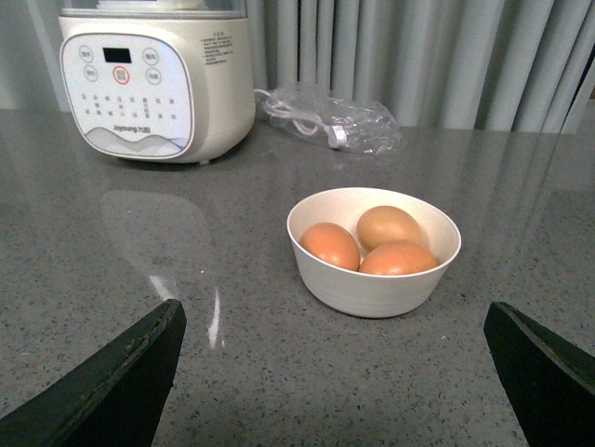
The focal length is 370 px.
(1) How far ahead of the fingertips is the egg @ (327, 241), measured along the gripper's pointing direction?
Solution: ~13.7 cm
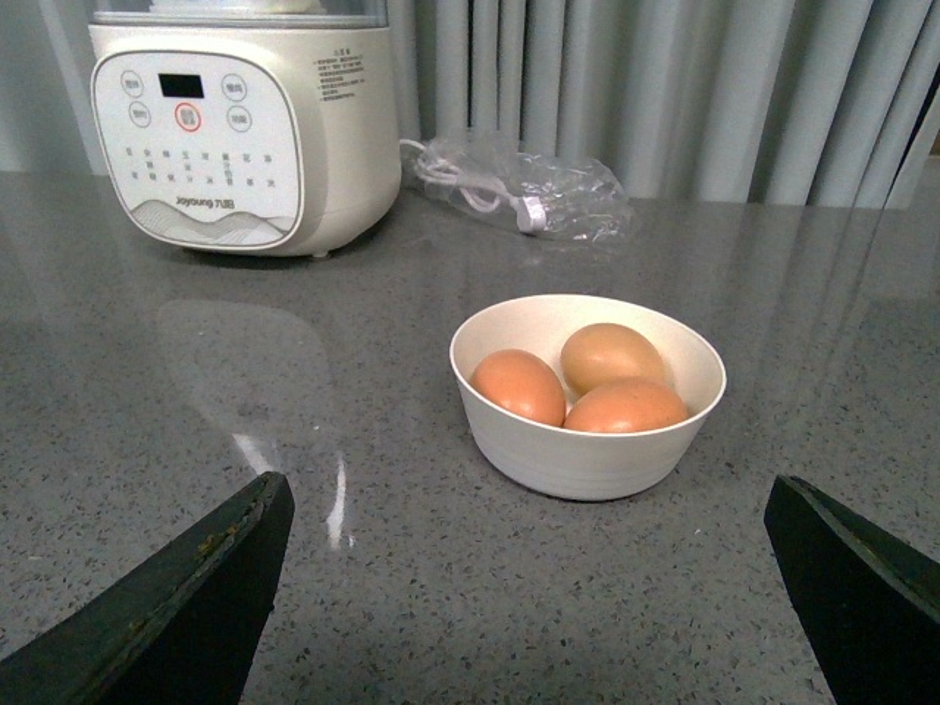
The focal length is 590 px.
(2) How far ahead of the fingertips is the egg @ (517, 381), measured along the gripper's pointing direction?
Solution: ~13.6 cm
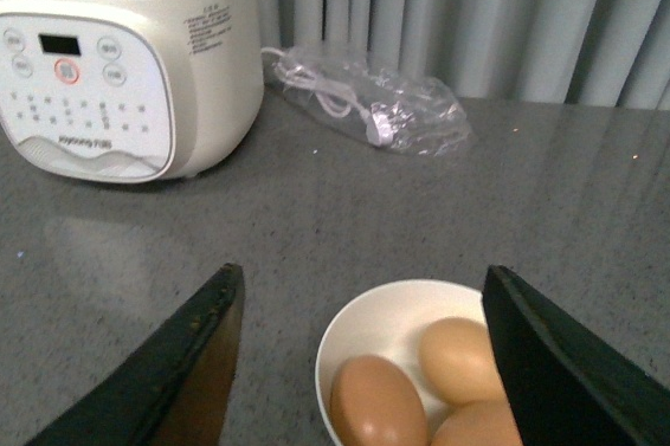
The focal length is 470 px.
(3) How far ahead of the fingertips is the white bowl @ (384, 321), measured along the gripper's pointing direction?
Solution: ~10.6 cm
